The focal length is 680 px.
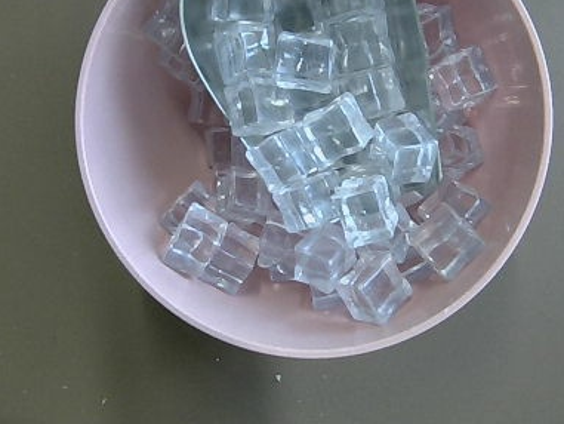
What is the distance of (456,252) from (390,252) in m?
0.03

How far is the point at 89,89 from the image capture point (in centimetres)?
29.2

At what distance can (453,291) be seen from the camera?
0.29 metres

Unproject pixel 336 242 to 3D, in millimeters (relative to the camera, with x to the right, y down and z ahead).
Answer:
(24, 13, 298)

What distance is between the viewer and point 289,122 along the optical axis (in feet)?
0.96

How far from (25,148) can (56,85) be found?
4.0 centimetres

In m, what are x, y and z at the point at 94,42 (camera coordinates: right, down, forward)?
(-0.080, -0.072, 0.289)

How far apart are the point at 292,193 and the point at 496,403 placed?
0.18 m

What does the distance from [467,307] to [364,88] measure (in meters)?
0.15

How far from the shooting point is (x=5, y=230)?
394 millimetres

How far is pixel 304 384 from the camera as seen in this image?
1.253 ft

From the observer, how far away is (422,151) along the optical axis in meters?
0.28

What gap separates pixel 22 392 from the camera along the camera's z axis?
0.39 metres

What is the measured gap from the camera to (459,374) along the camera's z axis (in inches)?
14.76

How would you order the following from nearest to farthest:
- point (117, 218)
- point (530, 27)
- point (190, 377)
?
point (530, 27) < point (117, 218) < point (190, 377)

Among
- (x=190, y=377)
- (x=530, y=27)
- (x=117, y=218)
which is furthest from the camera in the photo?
(x=190, y=377)

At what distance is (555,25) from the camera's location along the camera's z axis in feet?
1.21

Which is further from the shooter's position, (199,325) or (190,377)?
(190,377)

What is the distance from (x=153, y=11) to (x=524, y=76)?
0.17 m

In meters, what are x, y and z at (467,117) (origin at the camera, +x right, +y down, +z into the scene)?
(0.091, -0.046, 0.332)

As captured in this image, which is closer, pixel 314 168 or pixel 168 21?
pixel 314 168

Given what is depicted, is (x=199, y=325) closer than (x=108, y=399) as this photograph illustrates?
Yes

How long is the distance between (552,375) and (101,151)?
10.32 inches
